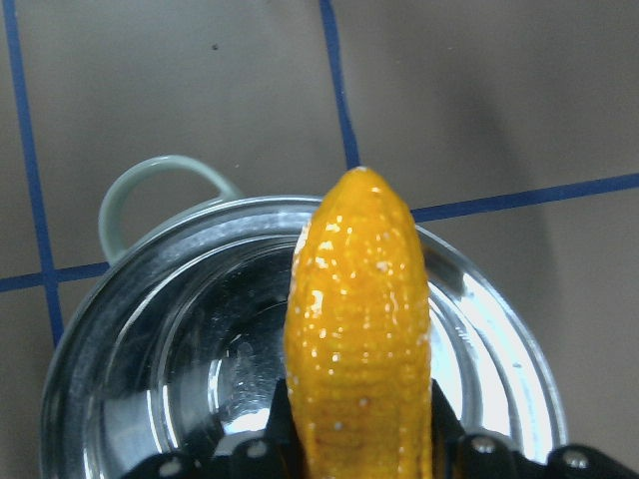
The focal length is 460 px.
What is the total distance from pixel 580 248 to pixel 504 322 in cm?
15.9

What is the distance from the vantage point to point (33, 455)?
34.5 cm

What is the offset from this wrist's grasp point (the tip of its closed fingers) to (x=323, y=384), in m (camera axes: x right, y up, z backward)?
(-0.011, 0.019, 0.031)

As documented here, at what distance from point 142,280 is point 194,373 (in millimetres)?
87

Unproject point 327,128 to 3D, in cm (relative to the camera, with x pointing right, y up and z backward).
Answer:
(0.2, 7.7, -32.7)

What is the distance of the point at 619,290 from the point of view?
0.312 m

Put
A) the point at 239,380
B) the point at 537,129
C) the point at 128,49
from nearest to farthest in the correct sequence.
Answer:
the point at 239,380 < the point at 537,129 < the point at 128,49

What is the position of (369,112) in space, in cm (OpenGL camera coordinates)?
(3.1, 8.7, -32.5)

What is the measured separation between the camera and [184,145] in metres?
0.336

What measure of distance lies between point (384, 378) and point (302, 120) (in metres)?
0.237

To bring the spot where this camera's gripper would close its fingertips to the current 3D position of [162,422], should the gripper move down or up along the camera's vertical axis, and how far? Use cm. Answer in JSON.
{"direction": "down", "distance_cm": 4.0}

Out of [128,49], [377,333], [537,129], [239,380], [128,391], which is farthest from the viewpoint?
[128,49]

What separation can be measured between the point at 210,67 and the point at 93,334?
0.210 meters

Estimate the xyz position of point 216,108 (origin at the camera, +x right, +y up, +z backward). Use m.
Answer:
(-0.079, 0.093, -0.333)

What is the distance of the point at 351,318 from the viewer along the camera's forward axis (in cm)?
12.8

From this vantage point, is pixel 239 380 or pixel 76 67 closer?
pixel 239 380

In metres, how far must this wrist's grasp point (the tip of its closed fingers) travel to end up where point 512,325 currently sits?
0.078

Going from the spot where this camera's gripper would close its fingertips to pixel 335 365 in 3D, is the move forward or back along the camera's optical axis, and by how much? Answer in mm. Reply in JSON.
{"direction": "back", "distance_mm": 32}

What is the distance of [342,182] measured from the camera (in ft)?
0.509

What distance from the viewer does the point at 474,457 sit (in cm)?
10.7

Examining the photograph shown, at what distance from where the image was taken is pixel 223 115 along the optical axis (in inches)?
13.11

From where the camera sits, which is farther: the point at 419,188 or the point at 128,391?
the point at 419,188

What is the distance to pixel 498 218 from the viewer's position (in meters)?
0.318

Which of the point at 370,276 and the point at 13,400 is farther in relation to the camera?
the point at 13,400

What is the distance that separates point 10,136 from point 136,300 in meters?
0.229

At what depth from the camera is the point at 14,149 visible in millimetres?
346

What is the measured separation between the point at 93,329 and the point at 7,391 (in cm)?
21.2
